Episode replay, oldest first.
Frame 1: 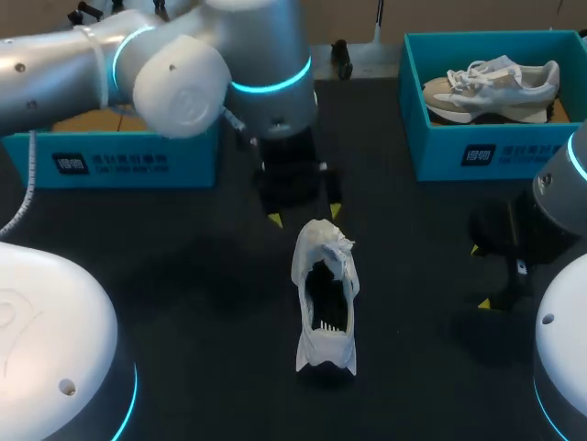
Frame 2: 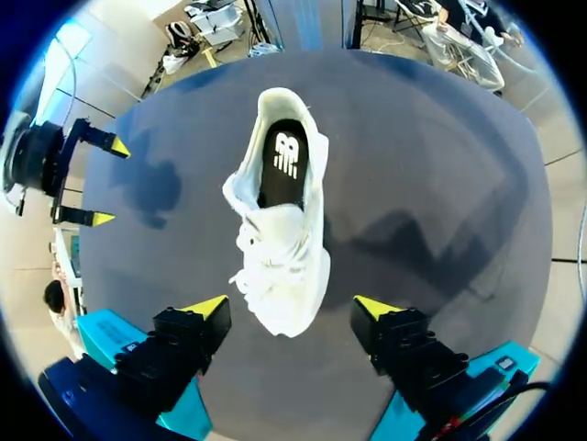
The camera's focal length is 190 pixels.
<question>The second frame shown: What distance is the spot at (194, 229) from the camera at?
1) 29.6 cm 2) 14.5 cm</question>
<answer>1</answer>
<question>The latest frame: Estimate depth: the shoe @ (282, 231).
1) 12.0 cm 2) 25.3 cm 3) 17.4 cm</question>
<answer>3</answer>
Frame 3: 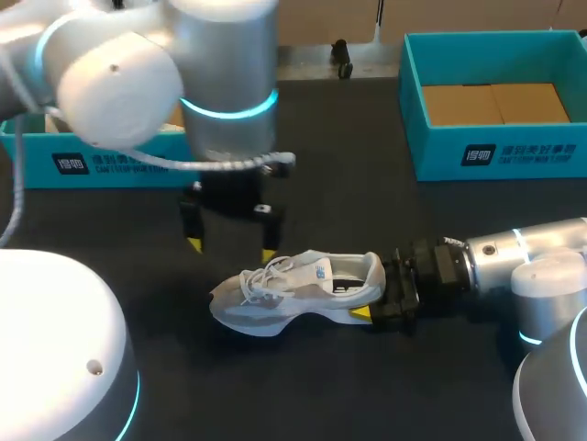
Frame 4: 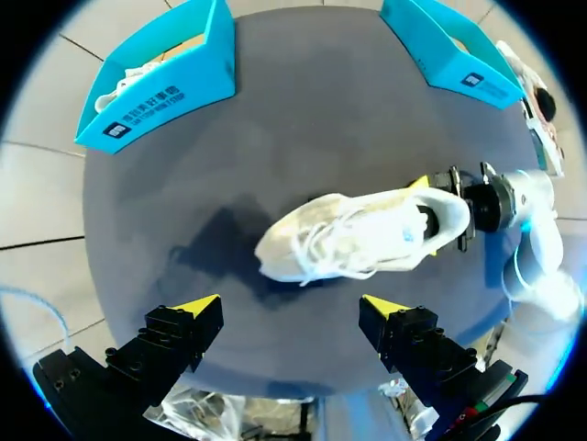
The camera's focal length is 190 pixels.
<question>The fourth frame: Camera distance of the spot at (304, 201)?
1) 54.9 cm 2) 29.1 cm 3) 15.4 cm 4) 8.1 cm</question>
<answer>2</answer>
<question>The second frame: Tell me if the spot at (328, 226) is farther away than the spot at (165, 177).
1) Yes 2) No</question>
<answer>2</answer>
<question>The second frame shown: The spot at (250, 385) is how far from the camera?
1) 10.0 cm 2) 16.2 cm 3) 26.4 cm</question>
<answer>3</answer>
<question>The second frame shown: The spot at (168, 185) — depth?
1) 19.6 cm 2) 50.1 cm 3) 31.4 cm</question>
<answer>3</answer>
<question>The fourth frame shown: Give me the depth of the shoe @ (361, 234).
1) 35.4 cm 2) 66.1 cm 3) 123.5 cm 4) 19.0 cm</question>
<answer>4</answer>
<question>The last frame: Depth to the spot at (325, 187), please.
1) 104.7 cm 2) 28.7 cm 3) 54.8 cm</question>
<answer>2</answer>
